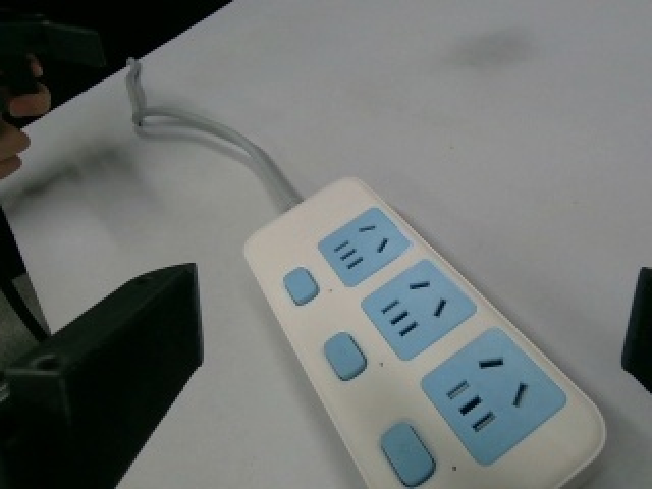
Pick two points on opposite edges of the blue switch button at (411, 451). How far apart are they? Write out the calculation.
Actual size: about 1.1 cm
Opposite edges: (392, 464), (423, 444)
Apparent size = sqrt((423 - 392)^2 + (464 - 444)^2) = 37 px
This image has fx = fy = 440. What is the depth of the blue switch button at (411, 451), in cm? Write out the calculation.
Depth = focal length * actual size / apparent size = 440 * 1.1 / 37 = 13.1 cm
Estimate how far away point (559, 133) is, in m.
0.246
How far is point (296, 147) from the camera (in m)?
0.317
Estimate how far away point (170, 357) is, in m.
0.082
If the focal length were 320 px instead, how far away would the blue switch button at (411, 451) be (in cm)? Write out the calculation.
Depth = focal length * actual size / apparent size = 320 * 1.1 / 37 = 9.5 cm
